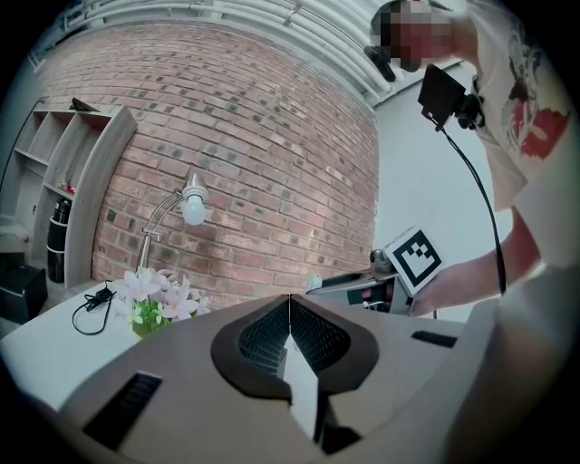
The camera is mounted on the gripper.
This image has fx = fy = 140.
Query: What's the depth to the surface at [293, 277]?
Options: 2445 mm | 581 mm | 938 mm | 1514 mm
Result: 581 mm
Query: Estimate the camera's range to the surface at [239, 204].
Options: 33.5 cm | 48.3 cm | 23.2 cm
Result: 48.3 cm
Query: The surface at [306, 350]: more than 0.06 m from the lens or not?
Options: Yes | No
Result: Yes
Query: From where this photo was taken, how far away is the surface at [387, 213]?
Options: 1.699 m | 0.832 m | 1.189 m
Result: 0.832 m
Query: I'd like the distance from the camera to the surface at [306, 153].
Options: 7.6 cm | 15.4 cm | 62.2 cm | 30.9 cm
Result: 62.2 cm
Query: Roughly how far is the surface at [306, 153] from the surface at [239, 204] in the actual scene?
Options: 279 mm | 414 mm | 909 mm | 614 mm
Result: 414 mm
